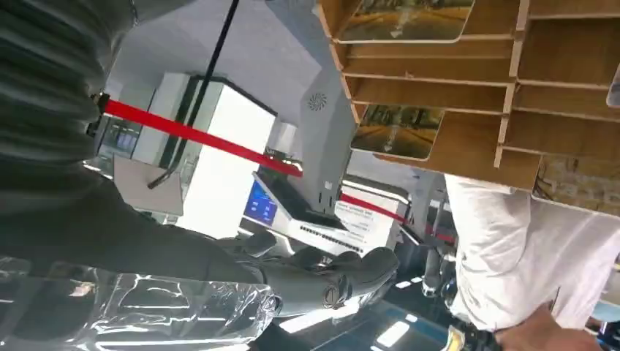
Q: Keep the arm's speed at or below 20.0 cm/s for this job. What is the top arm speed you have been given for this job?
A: 20.0 cm/s
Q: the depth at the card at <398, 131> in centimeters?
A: The depth is 18.1 centimeters.
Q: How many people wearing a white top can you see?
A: One
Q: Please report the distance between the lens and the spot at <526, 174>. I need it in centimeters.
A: 19.1 centimeters, roughly.
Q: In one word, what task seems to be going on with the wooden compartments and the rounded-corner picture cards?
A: Sorting
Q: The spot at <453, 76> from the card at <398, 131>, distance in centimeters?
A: It's about 4.0 centimeters.
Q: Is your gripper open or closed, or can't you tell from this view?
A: Can't tell from this view
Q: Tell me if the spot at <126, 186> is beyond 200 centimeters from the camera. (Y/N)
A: N.
